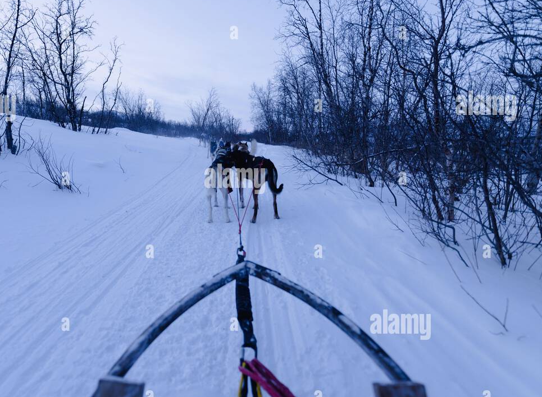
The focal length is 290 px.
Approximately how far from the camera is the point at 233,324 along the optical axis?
267 cm

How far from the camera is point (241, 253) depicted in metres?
2.36

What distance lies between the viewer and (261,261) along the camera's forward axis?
4.24 meters

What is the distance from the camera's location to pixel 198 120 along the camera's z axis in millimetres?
65023

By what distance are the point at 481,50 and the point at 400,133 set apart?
3.77 m

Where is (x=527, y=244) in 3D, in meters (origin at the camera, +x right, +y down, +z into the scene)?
(3.52, 0.66, 4.52)

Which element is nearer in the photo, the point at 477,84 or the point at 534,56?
the point at 534,56

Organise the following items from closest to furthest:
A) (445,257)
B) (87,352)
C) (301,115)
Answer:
(87,352) < (445,257) < (301,115)

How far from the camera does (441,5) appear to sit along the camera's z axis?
6011 millimetres

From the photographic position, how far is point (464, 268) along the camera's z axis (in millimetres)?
3861

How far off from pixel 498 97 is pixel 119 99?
2324 inches

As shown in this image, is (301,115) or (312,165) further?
(301,115)

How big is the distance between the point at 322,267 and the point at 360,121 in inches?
322

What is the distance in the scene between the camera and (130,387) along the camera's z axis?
3.41 feet

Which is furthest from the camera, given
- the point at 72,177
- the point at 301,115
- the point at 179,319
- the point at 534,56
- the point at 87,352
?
the point at 301,115

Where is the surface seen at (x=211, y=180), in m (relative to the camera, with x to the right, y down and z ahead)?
(-1.37, -0.39, 6.33)

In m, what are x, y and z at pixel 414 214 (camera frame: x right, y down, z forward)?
(2.53, 0.30, 5.58)

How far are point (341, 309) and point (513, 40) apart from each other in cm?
308

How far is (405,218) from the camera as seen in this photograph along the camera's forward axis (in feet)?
18.9

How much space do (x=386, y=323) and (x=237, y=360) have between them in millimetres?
1464

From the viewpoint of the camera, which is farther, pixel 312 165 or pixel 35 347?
pixel 312 165

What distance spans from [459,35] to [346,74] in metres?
7.00

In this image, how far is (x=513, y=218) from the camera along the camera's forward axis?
16.8 feet
